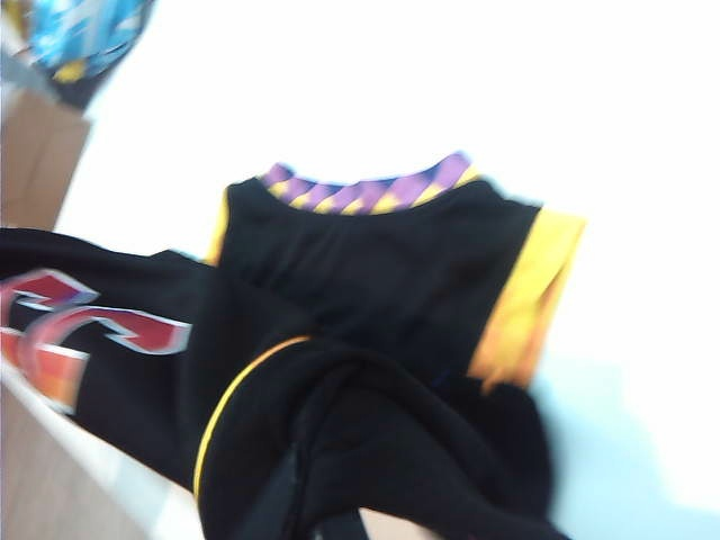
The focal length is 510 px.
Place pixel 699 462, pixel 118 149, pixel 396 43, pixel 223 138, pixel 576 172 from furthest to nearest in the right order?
pixel 118 149, pixel 223 138, pixel 396 43, pixel 576 172, pixel 699 462

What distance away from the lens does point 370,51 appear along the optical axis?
0.362 m

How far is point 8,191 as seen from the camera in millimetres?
671

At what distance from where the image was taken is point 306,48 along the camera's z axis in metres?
0.417

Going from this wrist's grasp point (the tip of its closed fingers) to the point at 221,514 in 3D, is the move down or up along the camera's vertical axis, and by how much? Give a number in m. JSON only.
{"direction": "down", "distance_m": 0.039}

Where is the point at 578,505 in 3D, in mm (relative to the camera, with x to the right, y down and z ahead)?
(84, 94, 204)

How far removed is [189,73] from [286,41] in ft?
0.554

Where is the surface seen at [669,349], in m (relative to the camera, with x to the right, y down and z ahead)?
(0.117, 0.031, 0.198)

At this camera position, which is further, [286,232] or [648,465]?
[286,232]

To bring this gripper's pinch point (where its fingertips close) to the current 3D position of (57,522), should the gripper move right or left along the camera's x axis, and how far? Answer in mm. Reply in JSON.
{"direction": "left", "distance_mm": 293}

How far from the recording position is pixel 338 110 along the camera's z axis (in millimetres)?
369

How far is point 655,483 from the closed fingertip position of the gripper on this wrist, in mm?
154

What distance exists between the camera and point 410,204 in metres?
0.304

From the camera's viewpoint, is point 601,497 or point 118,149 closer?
point 601,497

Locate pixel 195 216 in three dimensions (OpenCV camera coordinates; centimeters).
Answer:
(-15.7, -4.7, 46.9)

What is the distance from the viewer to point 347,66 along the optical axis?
0.375m

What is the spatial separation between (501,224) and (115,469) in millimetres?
398

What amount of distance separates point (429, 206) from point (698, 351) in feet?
0.495

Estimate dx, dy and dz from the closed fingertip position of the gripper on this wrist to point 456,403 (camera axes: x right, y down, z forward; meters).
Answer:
(0.050, 0.024, 0.137)

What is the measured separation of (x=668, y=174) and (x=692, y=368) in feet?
0.263

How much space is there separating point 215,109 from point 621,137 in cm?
38.3

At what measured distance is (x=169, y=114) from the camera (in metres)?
0.563

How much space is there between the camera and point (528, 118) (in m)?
0.265

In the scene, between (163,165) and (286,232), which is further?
(163,165)

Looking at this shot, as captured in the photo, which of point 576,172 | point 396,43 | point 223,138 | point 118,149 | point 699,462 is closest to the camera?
point 699,462

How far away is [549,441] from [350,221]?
0.583ft

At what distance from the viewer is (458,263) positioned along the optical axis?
0.272 metres
